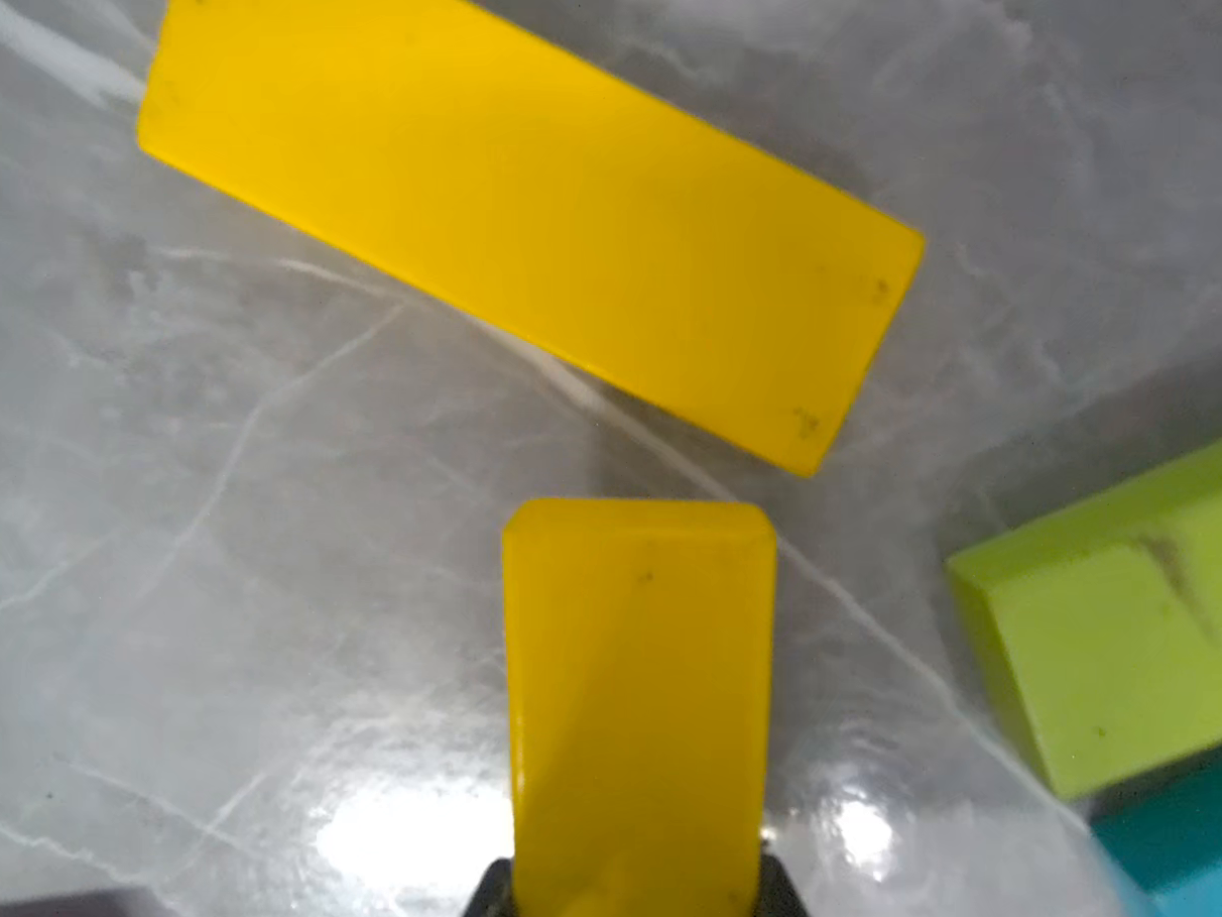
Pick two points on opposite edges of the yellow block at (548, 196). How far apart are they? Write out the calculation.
Actual size ≈ 9.1 cm
Opposite edges: (169, 7), (870, 357)
Size in pixels = √((870 − 169)² + (357 − 7)²) = 784 px
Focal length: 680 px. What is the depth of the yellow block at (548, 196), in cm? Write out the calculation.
Distance = focal length × actual size ÷ size in pixels = 680 × 9.1 ÷ 784 = 7.9 cm
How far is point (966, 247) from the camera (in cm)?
9.2
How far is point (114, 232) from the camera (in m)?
0.098
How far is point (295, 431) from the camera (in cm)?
10.1
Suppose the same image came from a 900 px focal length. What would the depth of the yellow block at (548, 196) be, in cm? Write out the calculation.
Distance = focal length × actual size ÷ size in pixels = 900 × 9.1 ÷ 784 = 10.4 cm
